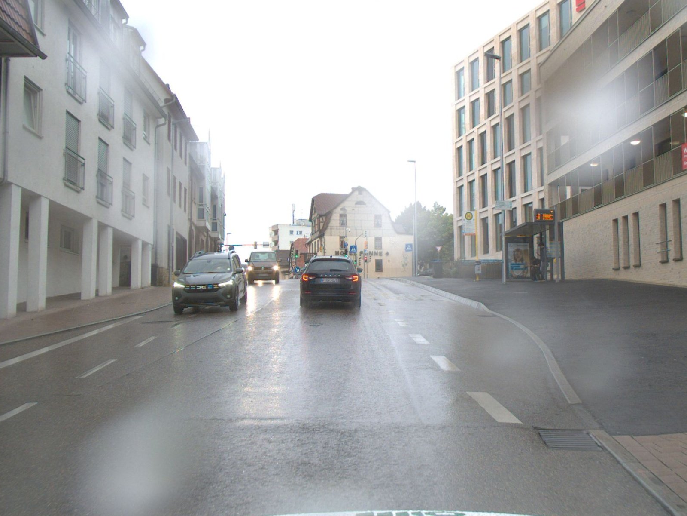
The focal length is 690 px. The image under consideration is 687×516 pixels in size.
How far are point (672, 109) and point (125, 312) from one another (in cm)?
2061

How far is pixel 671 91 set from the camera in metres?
25.8

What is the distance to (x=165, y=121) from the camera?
35034 mm

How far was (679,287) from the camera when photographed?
23.6 metres

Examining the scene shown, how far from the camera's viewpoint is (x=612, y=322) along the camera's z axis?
49.1 feet

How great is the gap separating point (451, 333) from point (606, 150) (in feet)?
70.4

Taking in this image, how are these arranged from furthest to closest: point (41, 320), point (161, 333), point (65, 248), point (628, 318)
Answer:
point (65, 248) → point (41, 320) → point (628, 318) → point (161, 333)

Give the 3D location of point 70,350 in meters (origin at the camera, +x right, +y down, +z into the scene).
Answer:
(-4.58, 1.48, 11.88)

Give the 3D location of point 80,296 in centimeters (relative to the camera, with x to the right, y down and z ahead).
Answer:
(-925, 129, 2487)

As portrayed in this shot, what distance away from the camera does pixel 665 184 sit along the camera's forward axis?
2616 centimetres

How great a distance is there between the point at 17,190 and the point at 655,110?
22.8 meters

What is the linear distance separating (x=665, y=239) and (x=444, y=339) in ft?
56.2

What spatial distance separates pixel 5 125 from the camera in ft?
56.3

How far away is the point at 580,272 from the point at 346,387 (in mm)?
29498

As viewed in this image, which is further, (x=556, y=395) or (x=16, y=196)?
(x=16, y=196)

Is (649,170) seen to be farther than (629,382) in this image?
Yes

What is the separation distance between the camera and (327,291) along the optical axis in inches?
751

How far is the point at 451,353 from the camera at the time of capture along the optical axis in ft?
36.6

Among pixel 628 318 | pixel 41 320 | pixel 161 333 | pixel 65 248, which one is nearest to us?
pixel 161 333

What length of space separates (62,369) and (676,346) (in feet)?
30.7

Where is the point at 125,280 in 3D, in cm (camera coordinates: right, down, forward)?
(-1056, 103, 3419)

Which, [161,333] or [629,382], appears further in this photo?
[161,333]

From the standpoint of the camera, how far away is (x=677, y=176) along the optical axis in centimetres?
2530
